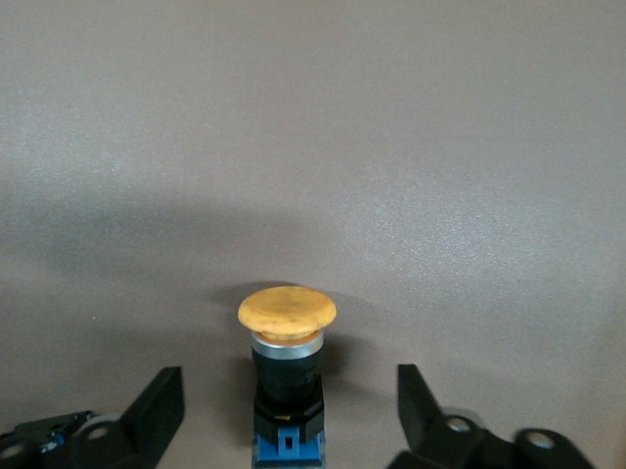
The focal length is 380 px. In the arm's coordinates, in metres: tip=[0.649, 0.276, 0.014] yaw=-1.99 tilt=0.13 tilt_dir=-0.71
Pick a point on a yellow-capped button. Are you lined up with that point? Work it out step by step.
Yellow-capped button: pixel (287, 366)
Where the gripper would land: (290, 373)
Gap right in the picture ≈ -0.001 m
Gap up in the picture ≈ 0.010 m
Picture right, in the arm's axes = (cos(yaw), sin(yaw)) = (cos(-1.99), sin(-1.99)) = (-0.407, -0.913)
Picture up, in the arm's axes = (-sin(yaw), cos(yaw)) = (0.913, -0.407)
Move = gap right × picture right + gap up × picture up = -0.001 × (-0.407, -0.913) + 0.010 × (0.913, -0.407) = (0.010, -0.003) m
Target = tip + move = (0.649, 0.276) + (0.010, -0.003) = (0.659, 0.273) m
Length of the move = √(0.010² + (-0.003)²) = 0.010 m
Lined up (within 0.02 m)? 0.010 < 0.02, so yes
